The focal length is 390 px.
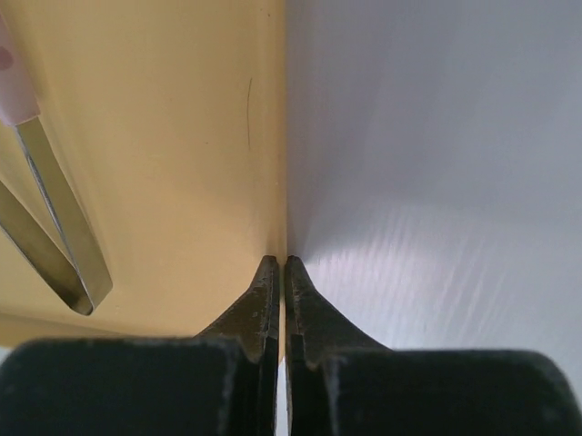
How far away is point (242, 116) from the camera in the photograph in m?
0.126

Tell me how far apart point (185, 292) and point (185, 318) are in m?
0.016

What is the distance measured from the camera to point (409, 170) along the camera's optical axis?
4.94 inches

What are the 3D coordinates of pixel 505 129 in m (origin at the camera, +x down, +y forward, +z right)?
(-0.026, 0.114, 0.062)

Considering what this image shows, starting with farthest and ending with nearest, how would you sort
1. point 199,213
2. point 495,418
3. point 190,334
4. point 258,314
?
point 190,334 > point 199,213 > point 258,314 > point 495,418

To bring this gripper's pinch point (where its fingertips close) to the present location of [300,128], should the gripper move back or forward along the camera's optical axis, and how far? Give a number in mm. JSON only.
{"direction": "back", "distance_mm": 24}

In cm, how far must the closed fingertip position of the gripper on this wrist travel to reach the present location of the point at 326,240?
1.9

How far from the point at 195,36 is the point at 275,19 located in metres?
0.025

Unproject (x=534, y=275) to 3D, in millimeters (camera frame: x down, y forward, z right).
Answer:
(20, 135, 84)

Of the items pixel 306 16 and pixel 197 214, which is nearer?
pixel 306 16

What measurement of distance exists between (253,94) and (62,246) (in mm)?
113

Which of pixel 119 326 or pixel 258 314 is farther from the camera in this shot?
pixel 119 326

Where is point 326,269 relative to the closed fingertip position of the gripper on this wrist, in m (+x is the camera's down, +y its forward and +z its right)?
(0.003, 0.002, 0.016)

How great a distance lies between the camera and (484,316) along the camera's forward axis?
0.148 metres

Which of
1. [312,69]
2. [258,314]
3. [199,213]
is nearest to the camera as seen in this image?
[258,314]

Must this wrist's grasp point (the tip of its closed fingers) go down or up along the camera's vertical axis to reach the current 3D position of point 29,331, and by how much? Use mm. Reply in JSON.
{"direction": "down", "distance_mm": 43}

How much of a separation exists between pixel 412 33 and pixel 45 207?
153mm

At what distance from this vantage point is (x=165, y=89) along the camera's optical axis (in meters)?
0.126

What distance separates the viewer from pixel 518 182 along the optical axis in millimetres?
121

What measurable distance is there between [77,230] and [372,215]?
0.389 ft

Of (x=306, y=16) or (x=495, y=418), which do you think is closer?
(x=495, y=418)

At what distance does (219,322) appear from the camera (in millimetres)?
84

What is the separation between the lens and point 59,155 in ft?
0.483

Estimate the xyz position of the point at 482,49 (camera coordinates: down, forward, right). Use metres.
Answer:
(-0.045, 0.105, 0.051)

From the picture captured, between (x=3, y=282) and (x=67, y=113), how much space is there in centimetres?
10.9

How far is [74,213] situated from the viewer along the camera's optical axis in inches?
6.20

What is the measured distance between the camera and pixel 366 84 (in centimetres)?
11.5
